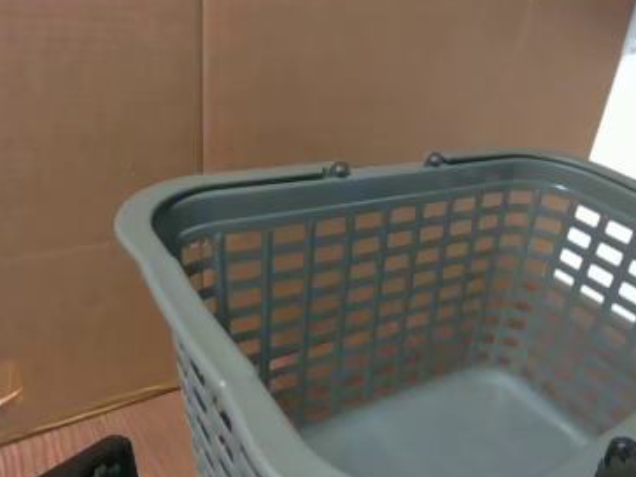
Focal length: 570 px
Relative to the camera, the surface at (x=212, y=127) sits at a depth of 495 millimetres.
Of the two, the surface at (x=403, y=432) and the surface at (x=179, y=58), the farther is the surface at (x=403, y=432).
The range from the camera to the surface at (x=600, y=74) is 752 millimetres.
The Euclidean distance from the surface at (x=303, y=269) to the surface at (x=403, y=432) measures 203 millimetres.
